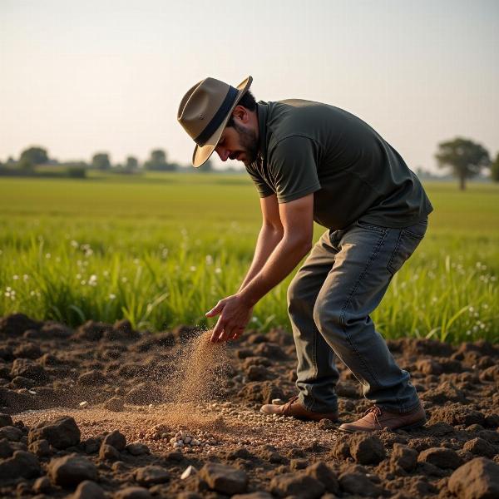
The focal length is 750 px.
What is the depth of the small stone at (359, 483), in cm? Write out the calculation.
Opposite edges: (338, 483), (380, 489)
Actual size ≈ 16.4 cm
Size in the image = √((380 − 338)² + (489 − 483)²) = 42 px
Distance from the camera = focal length × actual size / size in the image = 750 × 16.4 / 42 = 292.9 cm
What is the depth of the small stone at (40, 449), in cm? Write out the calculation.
Opposite edges: (29, 448), (50, 448)
Actual size ≈ 9.1 cm
Size in the image = 50 − 29 = 21 px
Distance from the camera = focal length × actual size / size in the image = 750 × 9.1 / 21 = 325.0 cm
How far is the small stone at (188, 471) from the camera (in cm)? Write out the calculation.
Opposite edges: (180, 478), (195, 467)
Actual size ≈ 7.3 cm
Size in the image = √((195 − 180)² + (478 − 467)²) = 19 px
Distance from the camera = focal length × actual size / size in the image = 750 × 7.3 / 19 = 288.2 cm
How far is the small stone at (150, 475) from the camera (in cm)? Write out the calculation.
Opposite edges: (134, 478), (169, 472)
Actual size ≈ 13.8 cm
Size in the image = √((169 − 134)² + (478 − 472)²) = 36 px
Distance from the camera = focal length × actual size / size in the image = 750 × 13.8 / 36 = 287.5 cm
